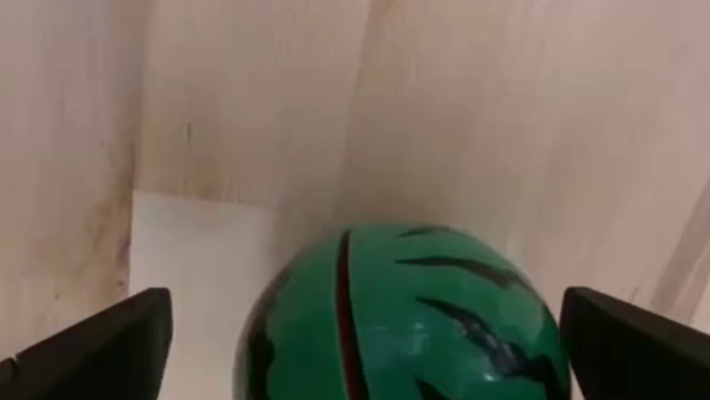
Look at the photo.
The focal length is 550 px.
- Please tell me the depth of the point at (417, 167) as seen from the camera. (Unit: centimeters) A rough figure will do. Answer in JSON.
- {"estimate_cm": 12}
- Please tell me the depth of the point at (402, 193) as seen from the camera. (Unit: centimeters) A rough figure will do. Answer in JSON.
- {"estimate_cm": 13}
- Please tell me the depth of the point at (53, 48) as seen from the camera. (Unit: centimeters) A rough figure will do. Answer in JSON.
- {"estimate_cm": 11}
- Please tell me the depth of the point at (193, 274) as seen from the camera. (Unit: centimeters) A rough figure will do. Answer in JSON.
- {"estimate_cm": 13}
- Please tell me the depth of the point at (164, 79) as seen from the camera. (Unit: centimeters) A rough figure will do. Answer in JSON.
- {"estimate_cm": 11}
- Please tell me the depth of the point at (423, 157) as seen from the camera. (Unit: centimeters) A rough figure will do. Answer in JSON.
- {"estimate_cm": 12}
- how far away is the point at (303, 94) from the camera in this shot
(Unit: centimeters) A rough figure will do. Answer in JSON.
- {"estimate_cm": 12}
